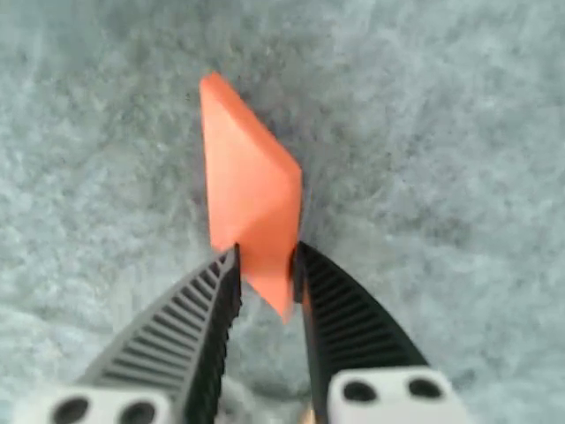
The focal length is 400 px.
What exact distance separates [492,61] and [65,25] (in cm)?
11.5

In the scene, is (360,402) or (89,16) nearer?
(360,402)

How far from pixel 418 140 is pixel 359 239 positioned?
0.03 meters

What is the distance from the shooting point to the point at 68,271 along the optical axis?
132 millimetres

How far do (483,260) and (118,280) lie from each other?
0.12m

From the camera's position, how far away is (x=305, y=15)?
10.4cm

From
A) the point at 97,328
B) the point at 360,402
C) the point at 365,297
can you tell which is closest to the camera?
the point at 360,402

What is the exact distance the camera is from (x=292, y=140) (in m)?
0.12

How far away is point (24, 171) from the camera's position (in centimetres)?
12.2

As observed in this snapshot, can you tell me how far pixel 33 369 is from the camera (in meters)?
0.15

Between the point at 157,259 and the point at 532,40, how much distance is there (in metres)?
0.12

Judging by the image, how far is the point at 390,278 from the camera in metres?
0.13

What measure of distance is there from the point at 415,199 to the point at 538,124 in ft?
0.13

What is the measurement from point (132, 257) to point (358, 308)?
75 millimetres

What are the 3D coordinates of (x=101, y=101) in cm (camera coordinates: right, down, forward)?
(-5.1, -3.2, 11.4)

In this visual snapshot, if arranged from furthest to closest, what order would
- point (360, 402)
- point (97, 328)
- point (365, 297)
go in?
point (97, 328) → point (365, 297) → point (360, 402)

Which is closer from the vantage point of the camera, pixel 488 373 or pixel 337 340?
pixel 337 340

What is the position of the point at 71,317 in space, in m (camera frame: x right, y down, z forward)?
(-0.072, 0.036, 0.138)

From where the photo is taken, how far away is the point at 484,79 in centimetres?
10.8

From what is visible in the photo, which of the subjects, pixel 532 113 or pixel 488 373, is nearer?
pixel 532 113

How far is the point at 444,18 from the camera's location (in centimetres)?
10.4

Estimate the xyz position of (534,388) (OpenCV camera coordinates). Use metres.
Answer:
(0.090, 0.062, 0.141)

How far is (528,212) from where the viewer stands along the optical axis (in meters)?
0.12
